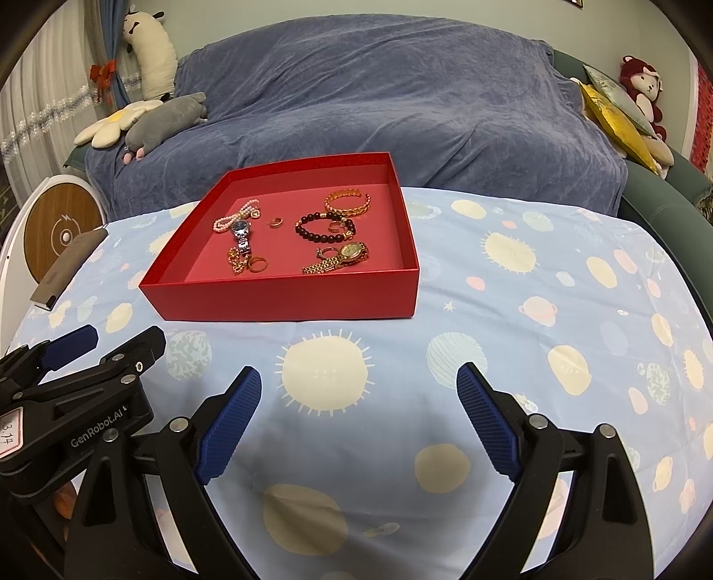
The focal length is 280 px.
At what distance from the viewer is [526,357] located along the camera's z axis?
18.0cm

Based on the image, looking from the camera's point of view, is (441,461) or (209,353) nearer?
(441,461)

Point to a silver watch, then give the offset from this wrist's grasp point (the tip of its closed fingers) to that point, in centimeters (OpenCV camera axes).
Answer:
(242, 232), offset (-13.2, -10.2, 16.1)

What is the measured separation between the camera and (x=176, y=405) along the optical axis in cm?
16.4

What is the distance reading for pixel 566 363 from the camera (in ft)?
0.558

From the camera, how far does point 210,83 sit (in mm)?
978

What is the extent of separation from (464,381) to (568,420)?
131 mm

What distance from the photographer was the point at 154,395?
0.551 ft

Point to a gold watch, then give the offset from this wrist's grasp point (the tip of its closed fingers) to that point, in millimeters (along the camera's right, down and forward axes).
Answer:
[339,259], offset (-17, -65, 125)

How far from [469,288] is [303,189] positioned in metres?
0.270

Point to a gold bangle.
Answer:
(348, 201)

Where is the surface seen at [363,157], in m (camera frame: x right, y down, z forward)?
(0.010, -0.180, 0.343)

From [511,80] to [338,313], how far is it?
51.92 inches

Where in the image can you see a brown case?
(67,268)

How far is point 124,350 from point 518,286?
11.96 inches

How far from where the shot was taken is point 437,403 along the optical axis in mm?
165

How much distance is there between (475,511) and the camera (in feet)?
0.365

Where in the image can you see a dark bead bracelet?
(323, 225)

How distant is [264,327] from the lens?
215 millimetres

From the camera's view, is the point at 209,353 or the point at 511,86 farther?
the point at 511,86

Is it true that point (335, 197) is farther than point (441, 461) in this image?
Yes

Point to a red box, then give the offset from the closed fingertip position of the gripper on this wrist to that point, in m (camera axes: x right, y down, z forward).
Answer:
(285,301), offset (-0.054, -0.028, 0.069)

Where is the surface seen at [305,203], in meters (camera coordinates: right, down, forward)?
(-0.068, -0.115, 0.349)
